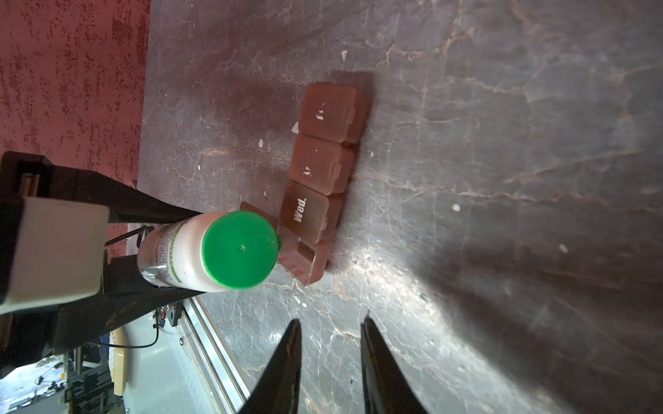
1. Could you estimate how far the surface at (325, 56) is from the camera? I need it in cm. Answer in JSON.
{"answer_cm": 16.3}
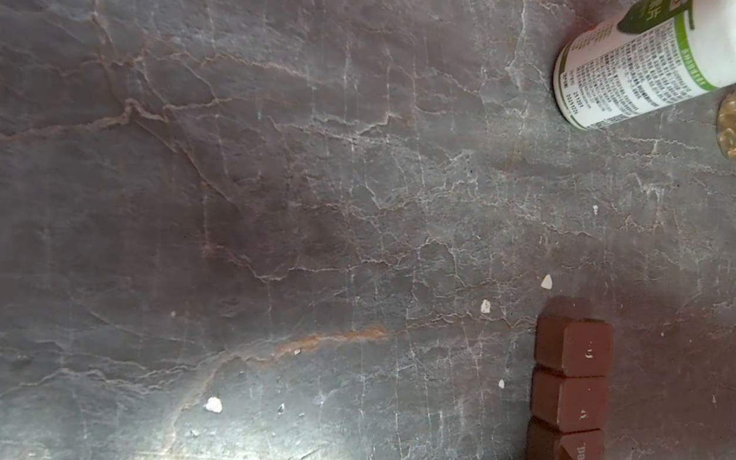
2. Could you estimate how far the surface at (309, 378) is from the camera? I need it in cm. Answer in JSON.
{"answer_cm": 17.2}
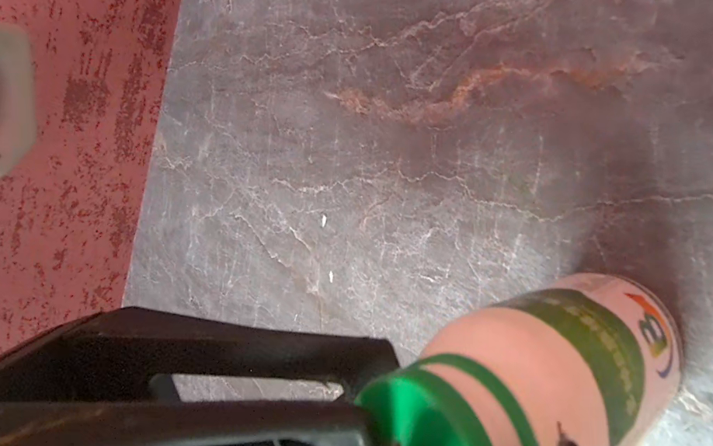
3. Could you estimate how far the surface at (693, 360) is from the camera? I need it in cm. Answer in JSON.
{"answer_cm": 15.5}
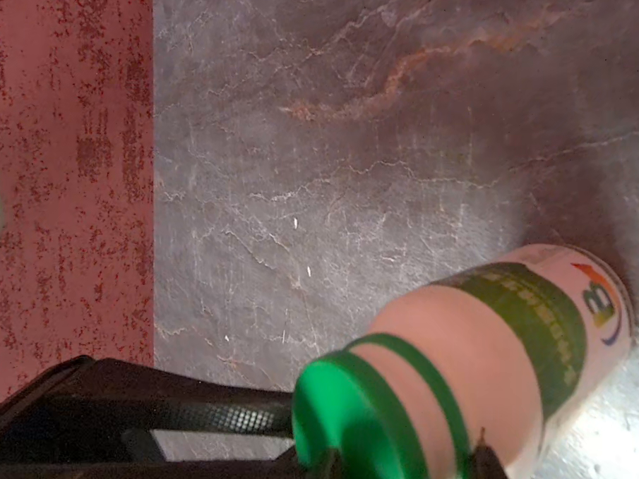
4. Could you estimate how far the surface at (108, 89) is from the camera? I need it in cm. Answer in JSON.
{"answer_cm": 50.4}
